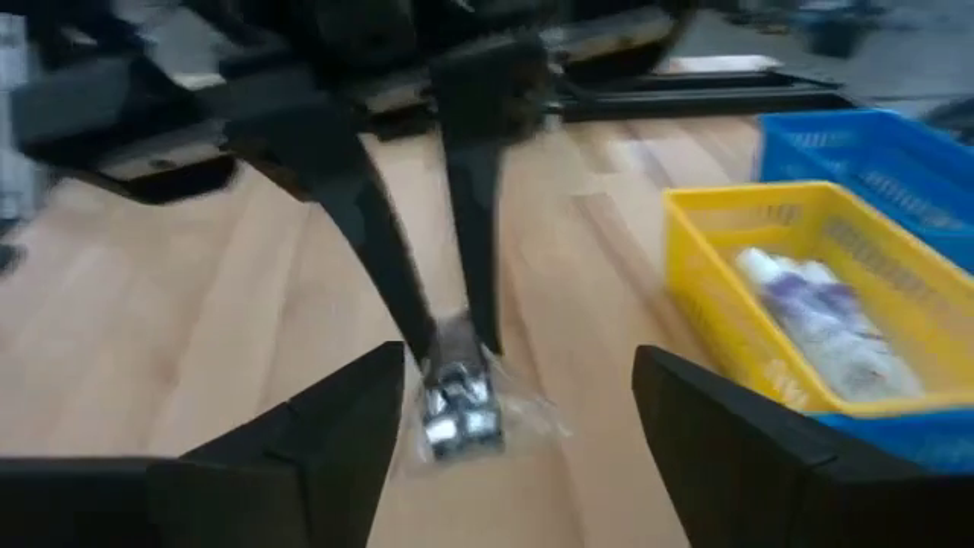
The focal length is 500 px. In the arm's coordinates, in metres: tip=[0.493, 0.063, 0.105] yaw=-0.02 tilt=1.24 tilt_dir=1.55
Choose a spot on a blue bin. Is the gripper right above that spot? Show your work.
Blue bin: pixel (871, 151)
Going straight down, the gripper lands: below the image
Gap right in the image ≈ 0.294 m
Gap up in the image ≈ 0.287 m
Image right, in the arm's axes = (cos(yaw), sin(yaw)) = (cos(-0.02), sin(-0.02)) = (1.000, -0.020)
Image up, in the arm's axes = (-sin(yaw), cos(yaw)) = (0.020, 1.000)
Move = gap right × image right + gap up × image up = 0.294 × (1.000, -0.020) + 0.287 × (0.020, 1.000) = (0.300, 0.281) m
New position = tip + move = (0.493, 0.063) + (0.300, 0.281) = (0.793, 0.344) m
Distance to move = √(0.300² + 0.281²) = 0.411 m
Lined up (within 0.02 m)? 0.411 ≥ 0.02, so no
